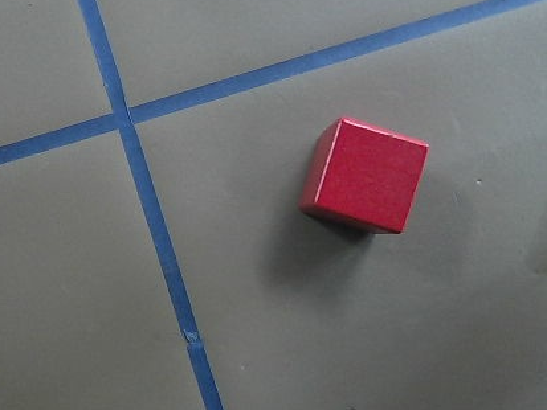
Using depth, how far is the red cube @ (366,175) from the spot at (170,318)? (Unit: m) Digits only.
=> 0.137
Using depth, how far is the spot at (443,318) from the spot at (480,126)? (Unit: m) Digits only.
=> 0.115
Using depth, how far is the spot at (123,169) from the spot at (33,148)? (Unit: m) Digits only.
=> 0.053
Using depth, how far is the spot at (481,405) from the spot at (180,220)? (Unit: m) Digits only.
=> 0.207
